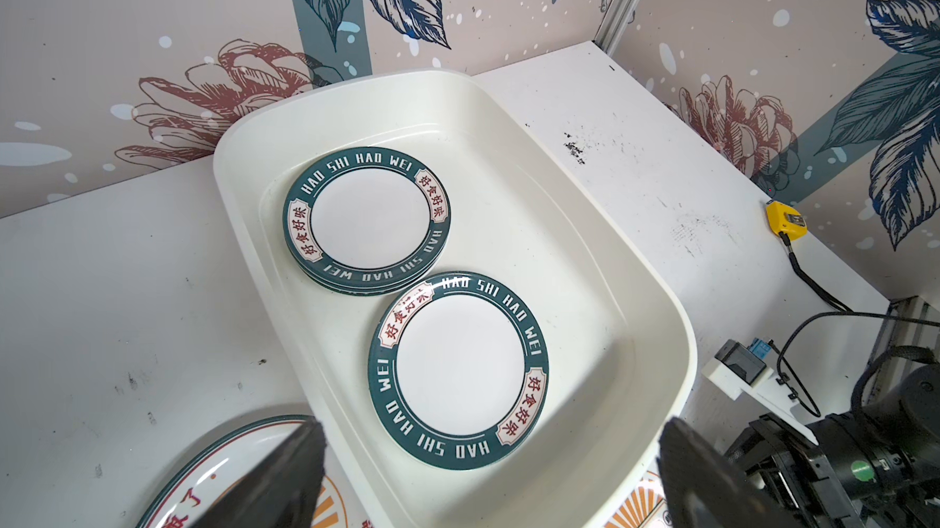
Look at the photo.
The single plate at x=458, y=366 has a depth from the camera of 361 mm.
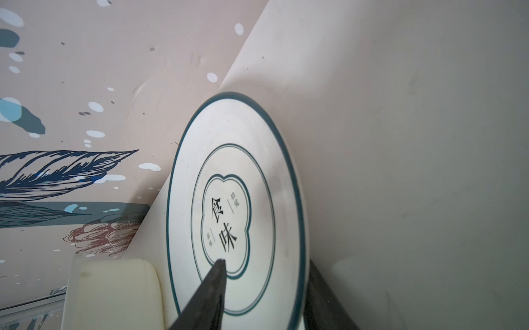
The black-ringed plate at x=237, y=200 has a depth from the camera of 141 mm.
